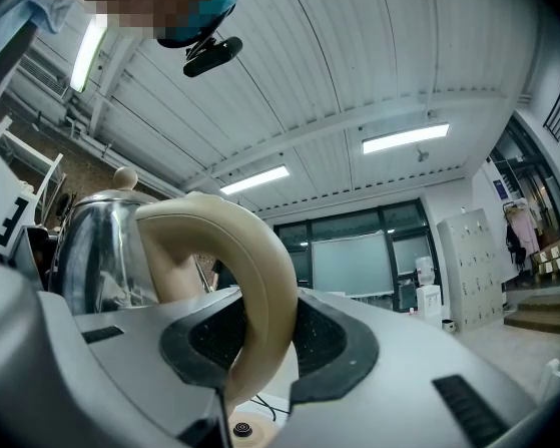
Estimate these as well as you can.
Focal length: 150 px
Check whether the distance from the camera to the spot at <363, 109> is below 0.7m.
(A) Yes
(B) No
(B) No
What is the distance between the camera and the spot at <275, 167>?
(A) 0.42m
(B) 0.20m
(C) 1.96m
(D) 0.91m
(C) 1.96m
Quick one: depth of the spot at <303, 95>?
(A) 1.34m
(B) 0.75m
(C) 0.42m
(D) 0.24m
(A) 1.34m
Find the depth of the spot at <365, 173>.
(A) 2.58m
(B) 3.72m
(A) 2.58m
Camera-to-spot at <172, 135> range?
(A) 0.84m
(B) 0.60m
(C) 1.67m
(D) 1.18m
(C) 1.67m
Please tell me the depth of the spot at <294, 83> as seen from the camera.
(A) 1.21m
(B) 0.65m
(A) 1.21m
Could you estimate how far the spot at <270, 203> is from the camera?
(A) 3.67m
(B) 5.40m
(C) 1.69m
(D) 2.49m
(A) 3.67m
